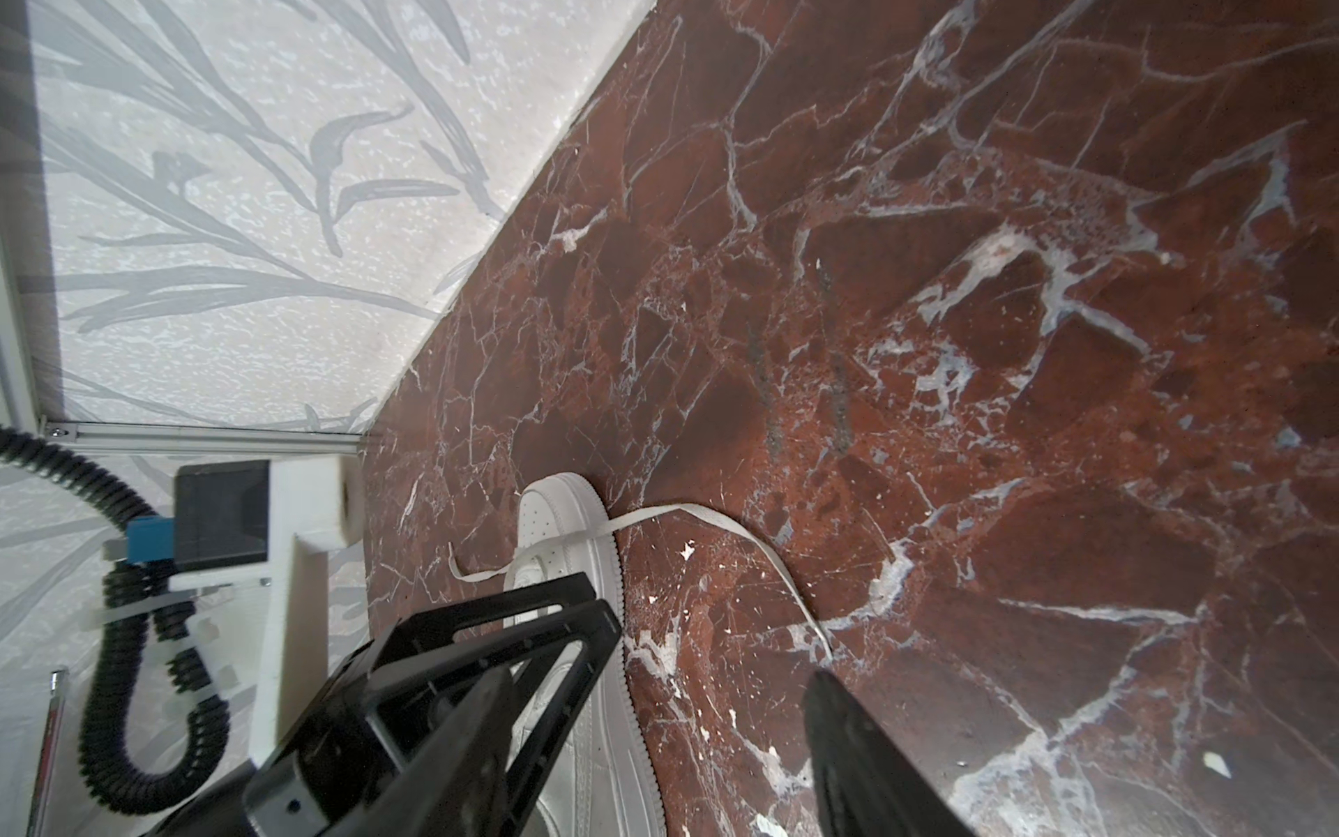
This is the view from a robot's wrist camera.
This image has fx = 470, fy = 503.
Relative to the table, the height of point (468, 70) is 8.3 cm.
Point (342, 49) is 17.3 cm above the table.
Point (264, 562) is 23.9 cm above the table.
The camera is 26.5 cm above the table.
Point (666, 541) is 0.0 cm above the table.
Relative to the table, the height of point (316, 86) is 18.3 cm.
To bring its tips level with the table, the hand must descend 19.4 cm.
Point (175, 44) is 27.1 cm above the table.
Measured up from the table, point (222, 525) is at 24.9 cm.
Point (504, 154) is 1.7 cm above the table.
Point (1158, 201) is 0.0 cm above the table.
